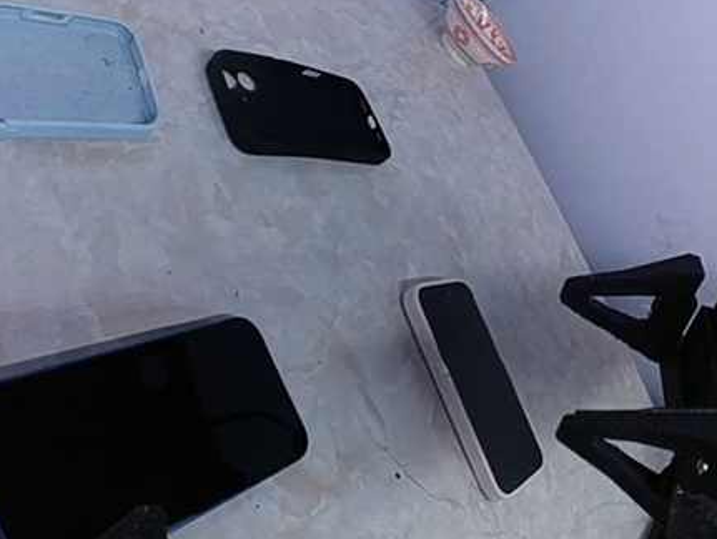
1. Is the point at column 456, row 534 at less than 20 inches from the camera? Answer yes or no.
Yes.
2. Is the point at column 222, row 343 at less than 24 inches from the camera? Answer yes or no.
Yes.
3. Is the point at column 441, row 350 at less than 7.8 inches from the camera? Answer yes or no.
No.
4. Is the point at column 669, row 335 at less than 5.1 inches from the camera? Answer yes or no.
No.
